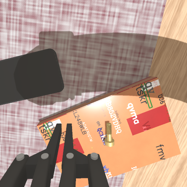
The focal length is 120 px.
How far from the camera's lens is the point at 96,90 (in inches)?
8.29

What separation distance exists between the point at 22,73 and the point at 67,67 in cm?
7.5

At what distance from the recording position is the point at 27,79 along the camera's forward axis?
0.603ft

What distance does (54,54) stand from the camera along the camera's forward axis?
0.183 metres

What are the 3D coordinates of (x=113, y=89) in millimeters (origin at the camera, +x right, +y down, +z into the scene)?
(33, -7, 214)

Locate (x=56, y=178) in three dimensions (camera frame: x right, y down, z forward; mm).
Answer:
(-77, 173, 233)

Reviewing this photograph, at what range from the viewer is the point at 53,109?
0.207 metres

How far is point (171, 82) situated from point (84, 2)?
195 millimetres

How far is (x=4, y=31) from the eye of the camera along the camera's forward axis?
17.3 cm

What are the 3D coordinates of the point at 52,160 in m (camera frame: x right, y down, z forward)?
(-0.026, 0.042, 0.071)

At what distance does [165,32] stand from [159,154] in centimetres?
20.2

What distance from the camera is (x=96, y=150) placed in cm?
20.9

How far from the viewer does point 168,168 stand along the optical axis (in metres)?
0.258

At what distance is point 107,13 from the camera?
0.191 metres

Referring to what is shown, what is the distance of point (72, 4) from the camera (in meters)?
0.181

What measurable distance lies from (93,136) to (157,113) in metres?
0.110

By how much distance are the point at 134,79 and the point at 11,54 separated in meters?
0.213
